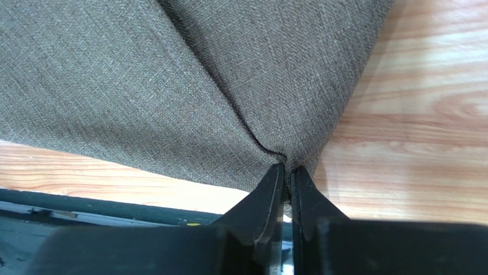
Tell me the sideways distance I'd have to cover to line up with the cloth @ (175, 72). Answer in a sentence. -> The arm's lateral step to align the jaws with the cloth @ (175, 72) is 5.1 cm to the left.
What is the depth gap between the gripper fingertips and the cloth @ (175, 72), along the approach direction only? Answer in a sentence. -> Along the gripper's pointing direction, the cloth @ (175, 72) lies ahead of the fingertips by 3.1 cm.
